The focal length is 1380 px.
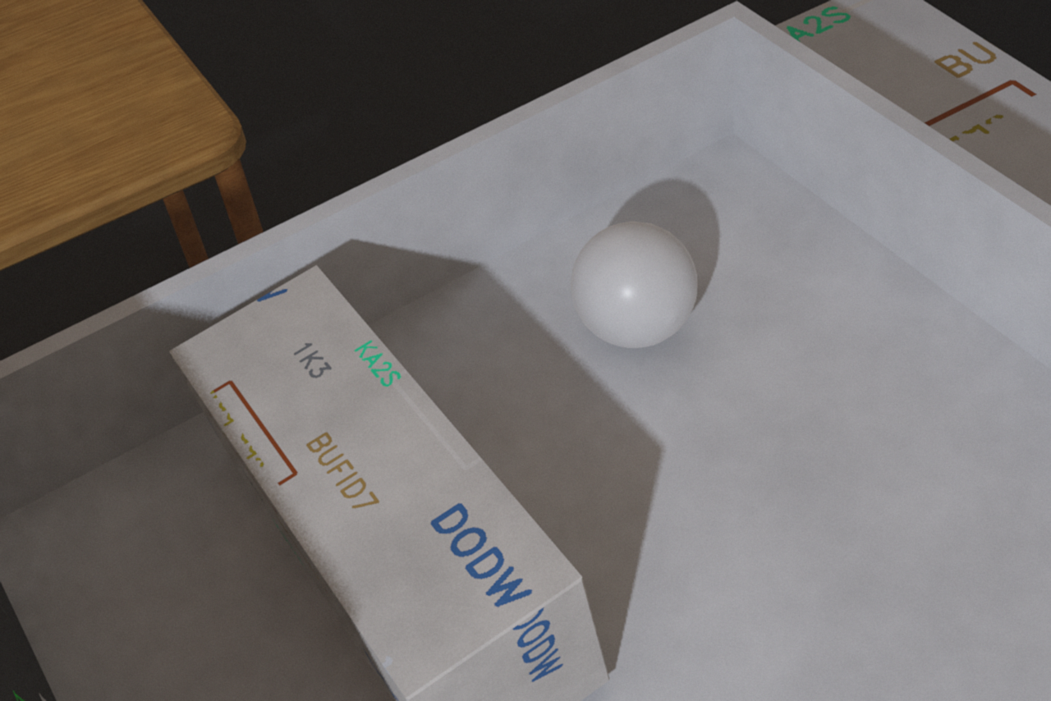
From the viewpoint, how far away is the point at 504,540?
0.47 m

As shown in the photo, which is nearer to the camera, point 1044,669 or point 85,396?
point 1044,669

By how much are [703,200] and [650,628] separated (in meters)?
0.25

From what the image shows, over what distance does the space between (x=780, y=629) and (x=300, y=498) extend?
0.19m

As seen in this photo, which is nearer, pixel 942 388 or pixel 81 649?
pixel 81 649

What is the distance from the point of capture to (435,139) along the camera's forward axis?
2030 mm

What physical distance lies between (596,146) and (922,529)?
24.6 centimetres

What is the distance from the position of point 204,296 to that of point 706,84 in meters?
0.28

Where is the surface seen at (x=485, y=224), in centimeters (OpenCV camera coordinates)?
(-1.9, -6.1, 66.6)

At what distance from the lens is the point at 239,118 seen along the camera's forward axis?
2115mm

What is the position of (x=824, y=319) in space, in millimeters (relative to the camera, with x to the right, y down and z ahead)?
(137, -14, 633)

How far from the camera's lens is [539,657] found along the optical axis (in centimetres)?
47.2

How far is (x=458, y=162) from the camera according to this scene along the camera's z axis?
632mm

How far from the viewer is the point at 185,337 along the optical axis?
1.973ft

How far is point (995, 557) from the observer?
0.54 meters

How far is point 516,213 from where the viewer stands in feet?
2.21

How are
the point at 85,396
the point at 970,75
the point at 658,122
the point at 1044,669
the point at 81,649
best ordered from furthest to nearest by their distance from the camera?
the point at 970,75 > the point at 658,122 > the point at 85,396 > the point at 81,649 > the point at 1044,669
